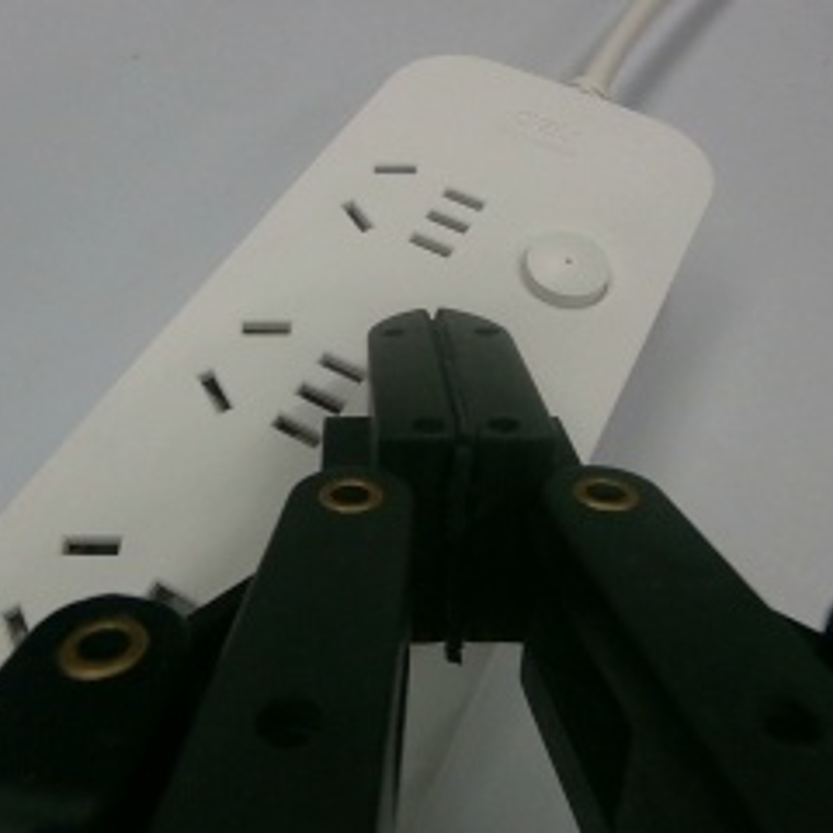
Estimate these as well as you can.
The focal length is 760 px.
> How wide do my fingers need to spread to hold the round button (m)?
0.014
> Let me know the depth of the power strip. In m, please.
0.137
